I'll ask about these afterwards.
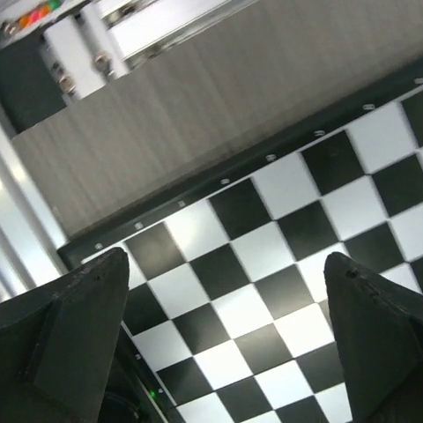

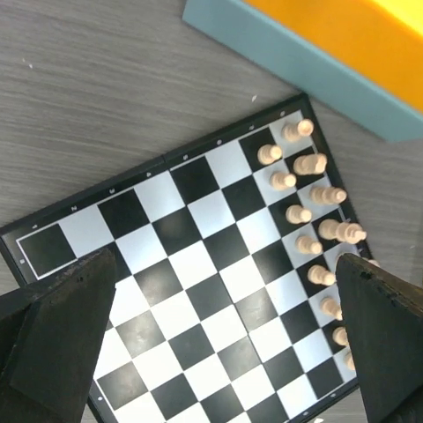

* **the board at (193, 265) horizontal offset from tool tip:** 3.0 cm to the left
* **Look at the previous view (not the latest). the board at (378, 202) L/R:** right
